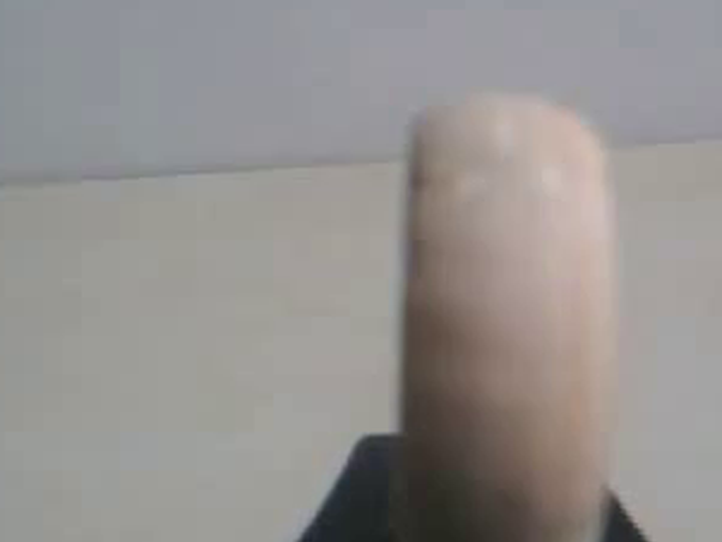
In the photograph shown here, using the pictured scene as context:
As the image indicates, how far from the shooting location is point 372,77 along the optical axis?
0.492m

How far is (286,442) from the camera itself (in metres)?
0.406

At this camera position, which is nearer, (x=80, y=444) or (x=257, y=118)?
(x=80, y=444)

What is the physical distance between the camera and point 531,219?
6.7 cm

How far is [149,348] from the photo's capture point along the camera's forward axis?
45.4 cm

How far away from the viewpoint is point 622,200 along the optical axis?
1.553 feet

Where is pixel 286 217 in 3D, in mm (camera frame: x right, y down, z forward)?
(-31, -23, 504)

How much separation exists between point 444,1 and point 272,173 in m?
0.117

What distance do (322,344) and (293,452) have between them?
5.1 centimetres

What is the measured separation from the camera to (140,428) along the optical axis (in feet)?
1.391

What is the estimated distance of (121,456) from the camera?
414mm

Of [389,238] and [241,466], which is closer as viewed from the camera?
[241,466]

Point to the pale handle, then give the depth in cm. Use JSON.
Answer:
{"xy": [507, 387], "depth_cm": 6.8}

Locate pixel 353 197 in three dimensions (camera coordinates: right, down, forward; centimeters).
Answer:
(-0.3, -3.1, 50.6)

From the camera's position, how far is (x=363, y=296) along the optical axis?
1.498 feet

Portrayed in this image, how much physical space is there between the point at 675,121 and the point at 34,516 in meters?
0.290

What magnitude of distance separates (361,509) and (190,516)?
29.9 centimetres

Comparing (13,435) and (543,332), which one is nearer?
(543,332)
